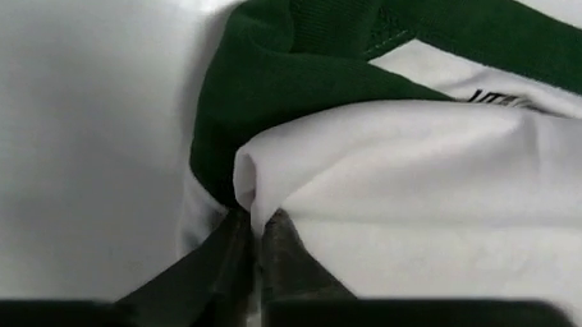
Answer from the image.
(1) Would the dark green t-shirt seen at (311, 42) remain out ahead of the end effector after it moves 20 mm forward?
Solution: yes
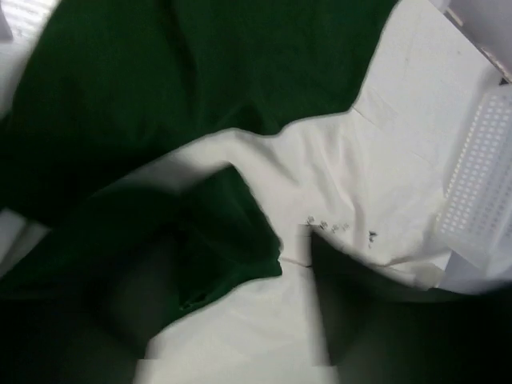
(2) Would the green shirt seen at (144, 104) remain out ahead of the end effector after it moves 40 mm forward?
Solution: yes
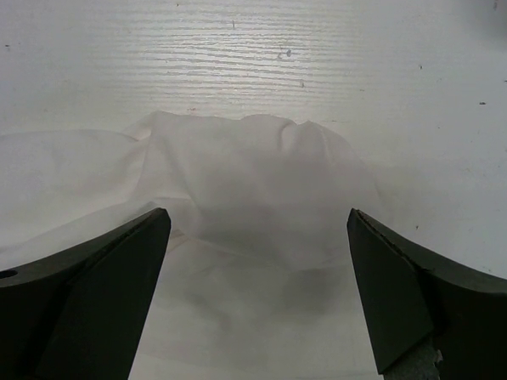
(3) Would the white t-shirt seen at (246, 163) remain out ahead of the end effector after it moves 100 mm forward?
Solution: no
